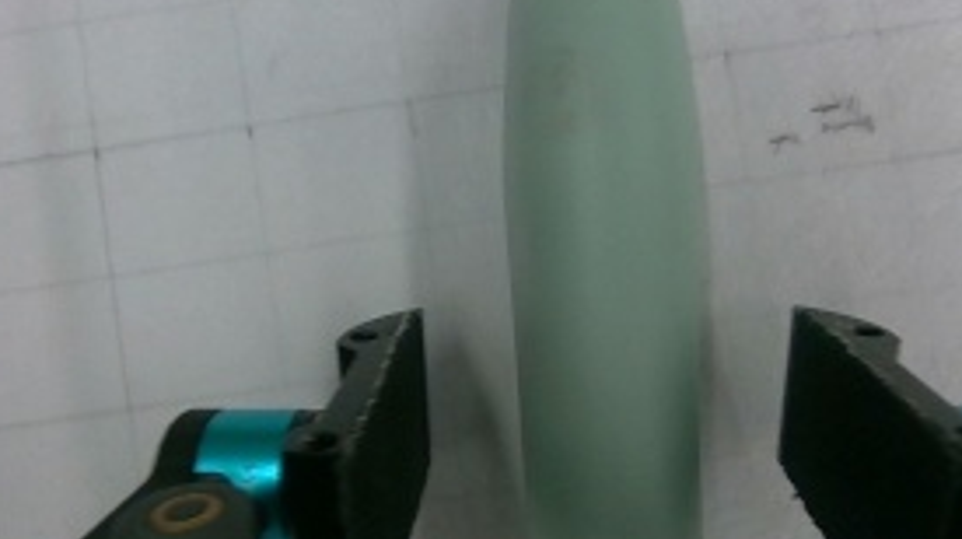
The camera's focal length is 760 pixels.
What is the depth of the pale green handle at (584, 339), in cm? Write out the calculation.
Physical size ≈ 2.1 cm
Edges: (520, 340), (699, 338)
Apparent size = √((699 - 520)² + (340 - 338)²) = 179 px
Distance from the camera = focal length × physical size / apparent size = 760 × 2.1 / 179 = 8.9 cm
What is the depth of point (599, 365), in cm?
8.9
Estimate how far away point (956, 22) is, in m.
0.113
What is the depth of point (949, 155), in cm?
11.2
